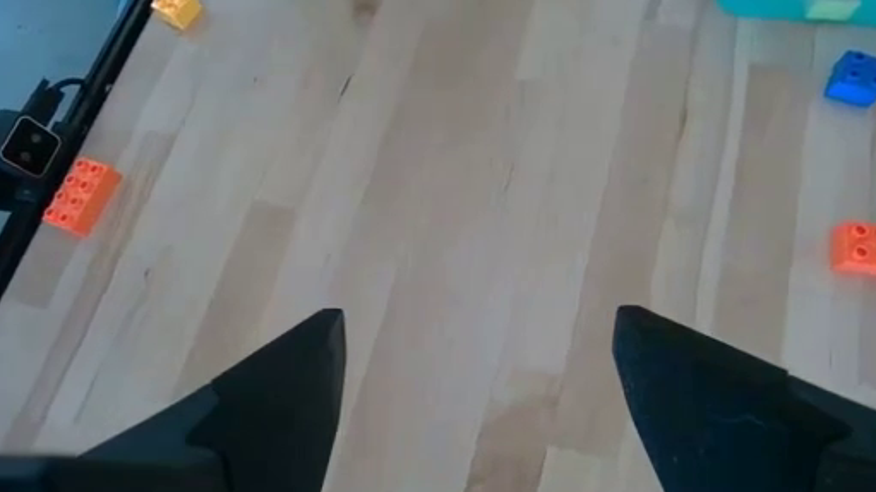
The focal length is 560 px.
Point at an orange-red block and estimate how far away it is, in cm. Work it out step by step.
Location: (864, 240)
Edges: (864, 223), (864, 273)
Apparent size = 273 - 223 = 50 px
Real size ≈ 3.5 cm
Distance = focal length · real size / apparent size = 560 · 3.5 / 50 = 39.2 cm
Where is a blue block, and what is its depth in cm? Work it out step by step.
Location: (861, 72)
Edges: (851, 102), (865, 53)
Apparent size = √((865 - 851)² + (102 - 53)²) = 51 px
Real size ≈ 3.9 cm
Distance = focal length · real size / apparent size = 560 · 3.9 / 51 = 42.8 cm
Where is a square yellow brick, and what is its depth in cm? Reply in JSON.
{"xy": [179, 7], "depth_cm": 53.8}
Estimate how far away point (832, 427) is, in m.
0.06
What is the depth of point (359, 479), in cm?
39.5
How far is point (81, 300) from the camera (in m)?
0.47
